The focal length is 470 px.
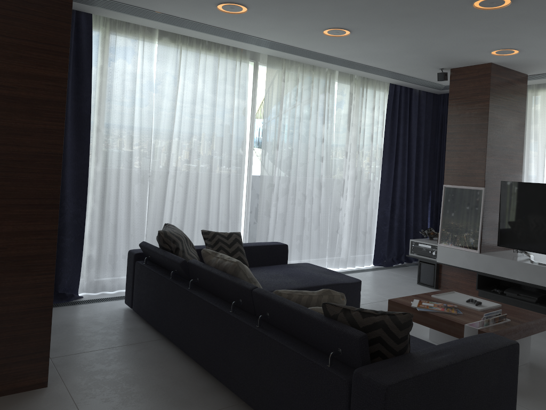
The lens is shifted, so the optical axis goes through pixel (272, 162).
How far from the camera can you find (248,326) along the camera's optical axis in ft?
8.24

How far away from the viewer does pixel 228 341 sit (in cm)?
266

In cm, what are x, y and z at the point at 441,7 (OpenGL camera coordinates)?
(126, 116, -351)

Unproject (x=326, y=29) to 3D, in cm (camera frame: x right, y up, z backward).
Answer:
(48, 120, -423)

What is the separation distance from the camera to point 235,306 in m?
2.81

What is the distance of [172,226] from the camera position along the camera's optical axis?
4.01 m

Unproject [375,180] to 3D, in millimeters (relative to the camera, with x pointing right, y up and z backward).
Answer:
(1423, -248, -6562)

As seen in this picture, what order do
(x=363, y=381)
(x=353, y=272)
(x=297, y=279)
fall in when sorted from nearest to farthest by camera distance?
(x=363, y=381) → (x=297, y=279) → (x=353, y=272)

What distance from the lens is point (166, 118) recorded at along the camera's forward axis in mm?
4781

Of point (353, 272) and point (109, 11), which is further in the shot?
point (353, 272)

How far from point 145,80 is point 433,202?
472 cm

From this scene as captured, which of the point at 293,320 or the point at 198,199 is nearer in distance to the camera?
the point at 293,320

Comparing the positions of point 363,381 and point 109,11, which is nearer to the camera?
point 363,381

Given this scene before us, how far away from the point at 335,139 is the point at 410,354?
4154 mm

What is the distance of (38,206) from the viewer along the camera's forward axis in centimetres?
254

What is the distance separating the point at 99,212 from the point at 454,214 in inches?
148

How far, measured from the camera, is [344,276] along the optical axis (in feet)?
14.7

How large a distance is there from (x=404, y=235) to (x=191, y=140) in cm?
359

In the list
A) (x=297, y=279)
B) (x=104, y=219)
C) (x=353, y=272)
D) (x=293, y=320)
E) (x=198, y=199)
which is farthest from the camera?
(x=353, y=272)

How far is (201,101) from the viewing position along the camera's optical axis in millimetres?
4975

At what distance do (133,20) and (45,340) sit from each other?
2.88 meters

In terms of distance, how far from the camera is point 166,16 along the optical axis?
4.14 meters

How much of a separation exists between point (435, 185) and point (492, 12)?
13.0ft
